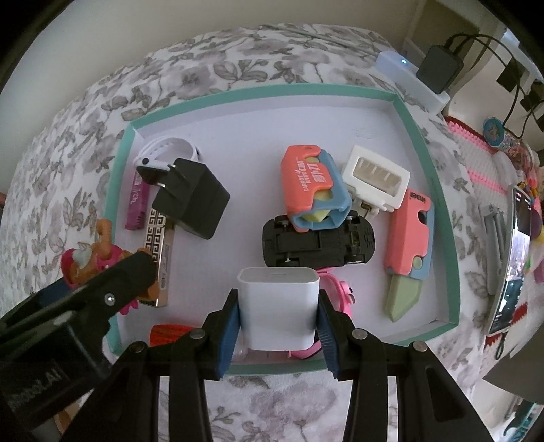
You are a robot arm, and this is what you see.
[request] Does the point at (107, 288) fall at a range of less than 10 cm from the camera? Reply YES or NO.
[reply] YES
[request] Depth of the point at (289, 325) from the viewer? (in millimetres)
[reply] roughly 101 mm
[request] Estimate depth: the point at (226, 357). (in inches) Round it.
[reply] roughly 3 in
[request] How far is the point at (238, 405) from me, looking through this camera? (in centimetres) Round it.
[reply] roughly 14 cm
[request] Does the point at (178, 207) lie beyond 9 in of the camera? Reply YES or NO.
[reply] NO
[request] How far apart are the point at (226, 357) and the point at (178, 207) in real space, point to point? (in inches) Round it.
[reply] roughly 3 in
